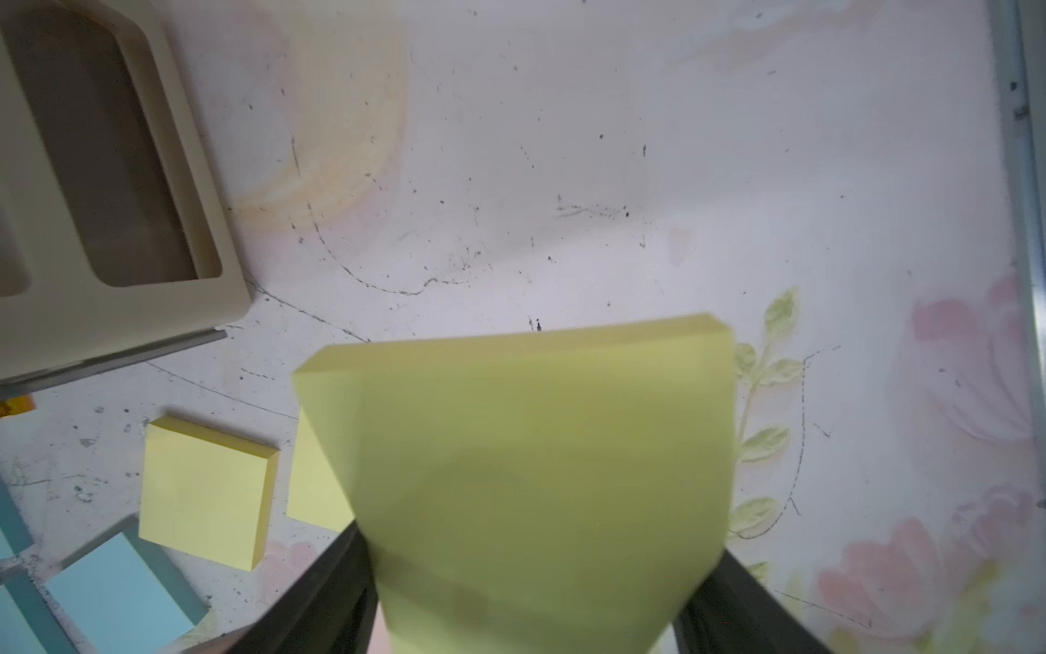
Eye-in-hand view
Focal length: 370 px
the yellow sticky note @ (208, 478) breadth: 8.0 centimeters
depth of the yellow sticky note @ (208, 478): 22.6 centimeters
